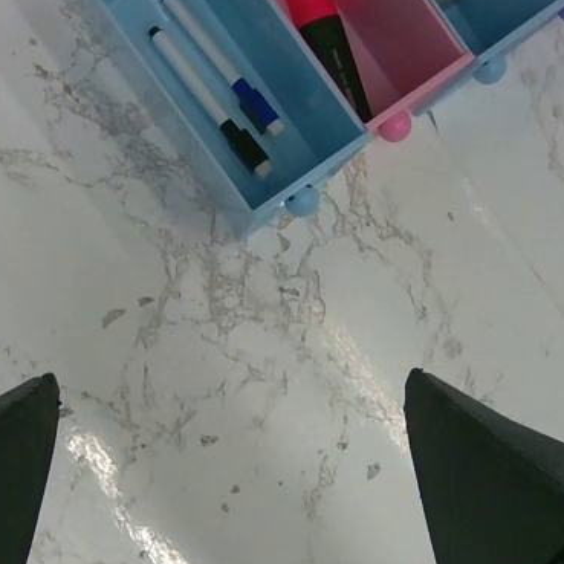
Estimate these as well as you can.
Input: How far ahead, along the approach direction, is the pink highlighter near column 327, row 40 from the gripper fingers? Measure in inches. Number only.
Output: 11
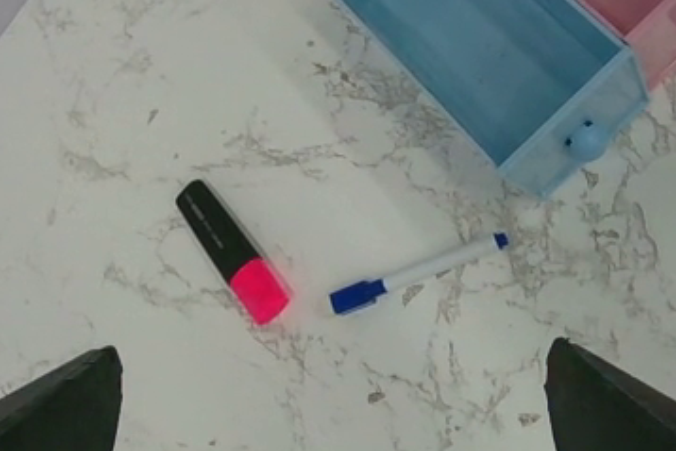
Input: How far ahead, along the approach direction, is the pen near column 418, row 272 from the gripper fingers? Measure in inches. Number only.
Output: 7
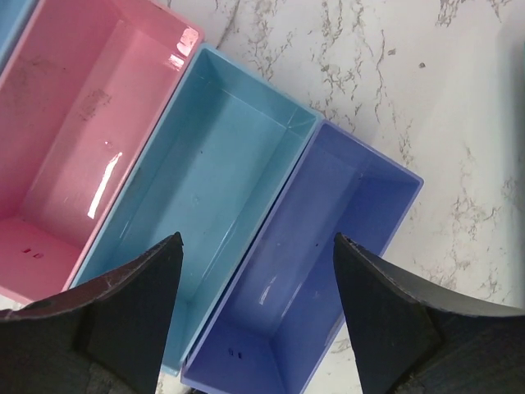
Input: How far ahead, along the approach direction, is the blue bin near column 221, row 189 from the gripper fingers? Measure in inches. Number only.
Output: 3
